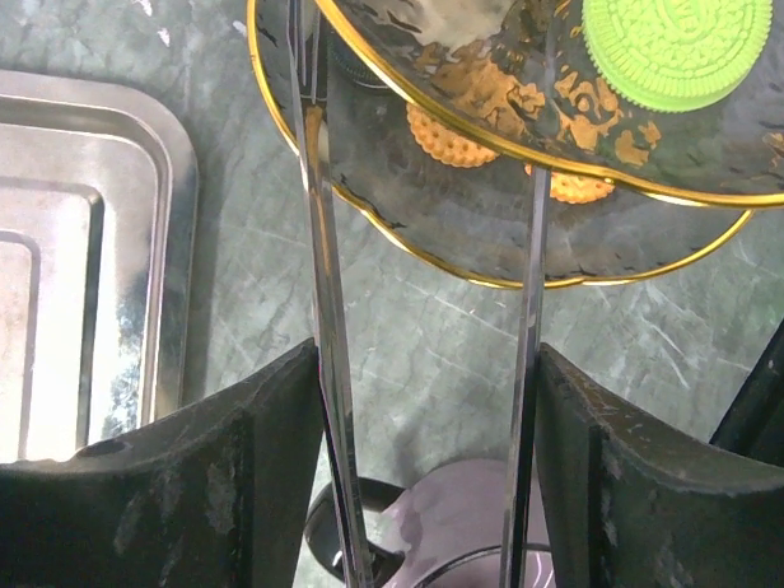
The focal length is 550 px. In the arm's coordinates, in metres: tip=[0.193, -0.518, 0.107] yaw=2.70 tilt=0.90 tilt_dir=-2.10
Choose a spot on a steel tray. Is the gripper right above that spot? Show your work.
Steel tray: at (57, 177)
Where the gripper would land: (415, 326)
Error right in the image ≈ -0.149 m
Error up in the image ≈ 0.061 m
Image right, in the arm's axes = (cos(yaw), sin(yaw)) = (cos(2.70), sin(2.70)) = (-0.904, 0.427)
Image up, in the arm's axes = (-sin(yaw), cos(yaw)) = (-0.427, -0.904)
Move = error right × image right + error up × image up = -0.149 × (-0.904, 0.427) + 0.061 × (-0.427, -0.904) = (0.109, -0.119) m
Goal = tip + move = (0.193, -0.518) + (0.109, -0.119) = (0.302, -0.637) m
Length of the move = √(0.109² + (-0.119)²) = 0.161 m
Lined up (within 0.02 m)? 0.161 ≥ 0.02, so no
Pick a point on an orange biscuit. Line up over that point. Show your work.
Orange biscuit: at (447, 149)
Where the gripper would land: (415, 326)
Error right in the image ≈ 0.011 m
Error up in the image ≈ 0.074 m
Image right, in the arm's axes = (cos(yaw), sin(yaw)) = (cos(2.70), sin(2.70)) = (-0.904, 0.427)
Image up, in the arm's axes = (-sin(yaw), cos(yaw)) = (-0.427, -0.904)
Move = error right × image right + error up × image up = 0.011 × (-0.904, 0.427) + 0.074 × (-0.427, -0.904) = (-0.042, -0.062) m
Goal = tip + move = (0.193, -0.518) + (-0.042, -0.062) = (0.151, -0.580) m
Length of the move = √((-0.042)² + (-0.062)²) = 0.075 m
Lined up to begin with (within 0.02 m)? 0.075 ≥ 0.02, so no
